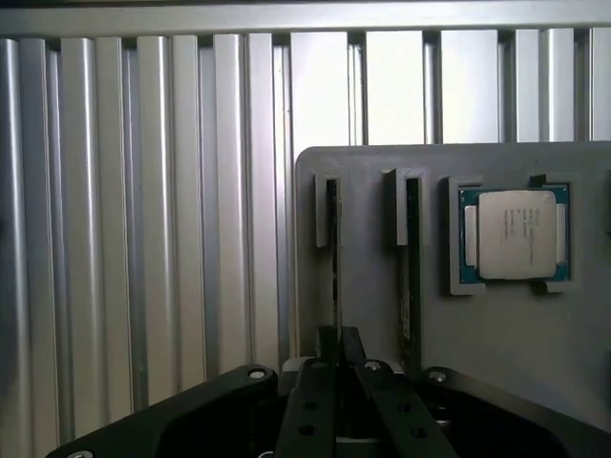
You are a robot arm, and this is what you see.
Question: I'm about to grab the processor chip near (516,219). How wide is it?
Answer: 0.038 metres

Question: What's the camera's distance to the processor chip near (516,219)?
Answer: 0.176 metres

